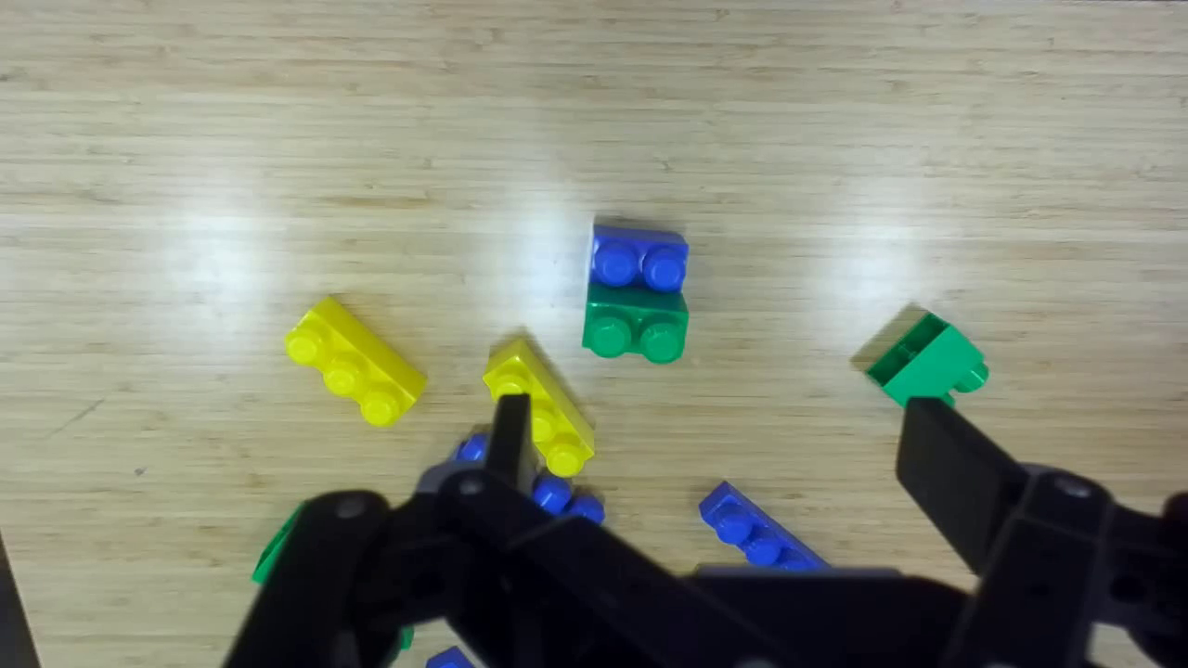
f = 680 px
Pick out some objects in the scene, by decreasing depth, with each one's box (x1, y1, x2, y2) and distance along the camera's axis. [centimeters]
1. blue toy block: [699, 482, 828, 572]; 51.6 cm
2. green toy block: [866, 313, 989, 405]; 48.7 cm
3. yellow toy block: [285, 297, 426, 427]; 46.4 cm
4. blue toy block: [590, 225, 690, 292]; 42.7 cm
5. green toy block: [582, 282, 689, 364]; 40.2 cm

